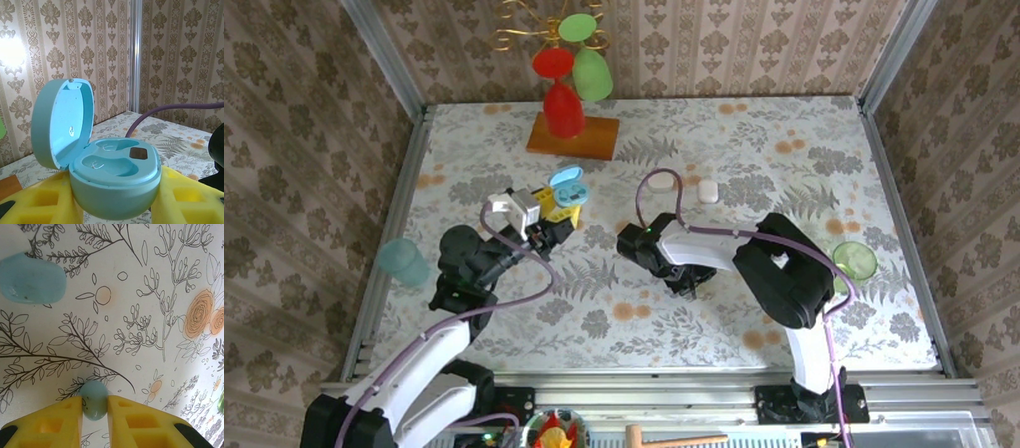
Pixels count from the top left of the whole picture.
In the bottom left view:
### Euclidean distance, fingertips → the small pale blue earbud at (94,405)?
0.2 cm

